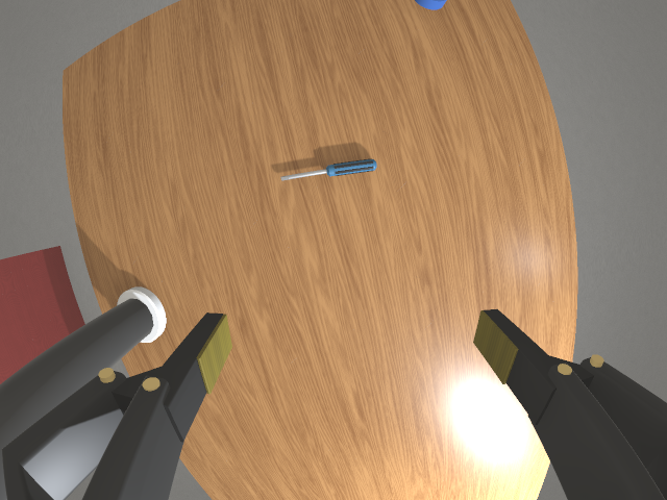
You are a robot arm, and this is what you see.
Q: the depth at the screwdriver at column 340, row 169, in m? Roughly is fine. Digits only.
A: 0.37
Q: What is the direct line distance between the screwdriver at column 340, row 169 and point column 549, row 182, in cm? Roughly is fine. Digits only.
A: 35
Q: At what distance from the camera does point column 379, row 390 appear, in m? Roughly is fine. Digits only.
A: 0.44
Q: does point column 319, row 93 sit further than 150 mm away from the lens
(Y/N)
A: Y
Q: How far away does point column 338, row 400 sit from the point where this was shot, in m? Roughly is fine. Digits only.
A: 0.44
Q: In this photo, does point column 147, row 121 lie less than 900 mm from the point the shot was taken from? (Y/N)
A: Y
